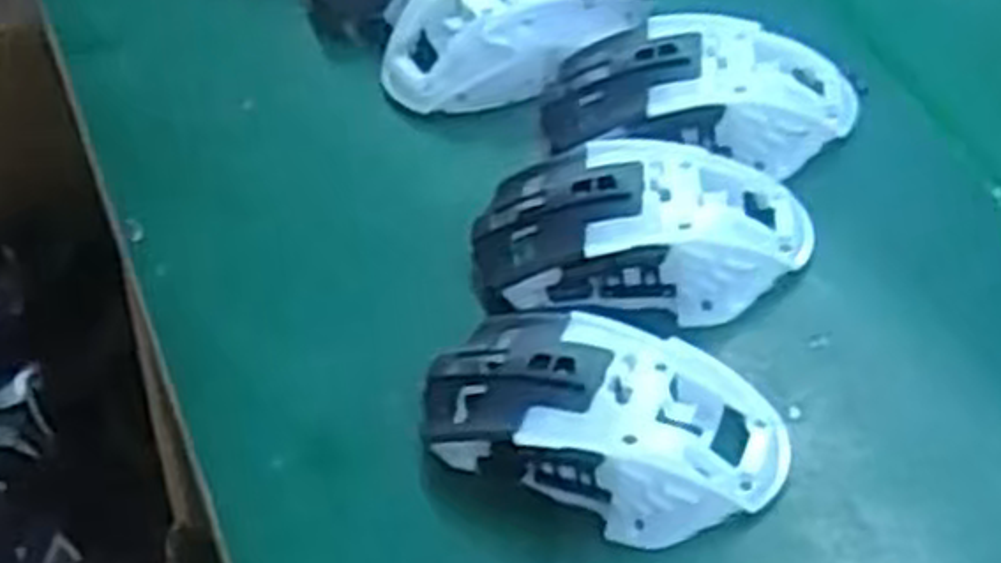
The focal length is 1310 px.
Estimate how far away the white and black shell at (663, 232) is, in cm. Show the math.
Edge pixels: (474, 221), (815, 247)
Real span ≈ 12.0 cm
Apparent span = sqrt((815 - 474)^2 + (247 - 221)^2) = 342 px
Depth = focal length * real span / apparent span = 1310 * 12.0 / 342 = 46.0 cm
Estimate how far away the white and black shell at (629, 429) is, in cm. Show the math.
Edge pixels: (444, 352), (771, 503)
Real span ≈ 11.5 cm
Apparent span = sqrt((771 - 444)^2 + (503 - 352)^2) = 360 px
Depth = focal length * real span / apparent span = 1310 * 11.5 / 360 = 41.8 cm
